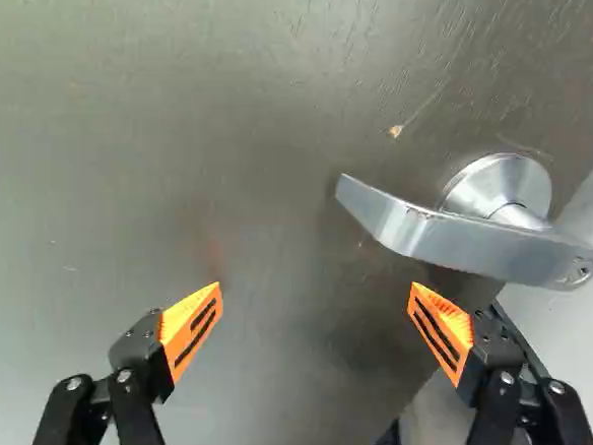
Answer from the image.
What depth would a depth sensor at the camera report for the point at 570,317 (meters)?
about 0.427 m
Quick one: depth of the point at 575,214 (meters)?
about 0.502 m
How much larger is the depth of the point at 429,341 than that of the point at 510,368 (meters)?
about 0.046 m
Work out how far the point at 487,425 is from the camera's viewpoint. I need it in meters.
about 0.077 m
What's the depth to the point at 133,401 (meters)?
about 0.093 m
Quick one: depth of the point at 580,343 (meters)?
about 0.390 m
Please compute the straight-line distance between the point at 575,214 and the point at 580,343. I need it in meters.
about 0.292 m
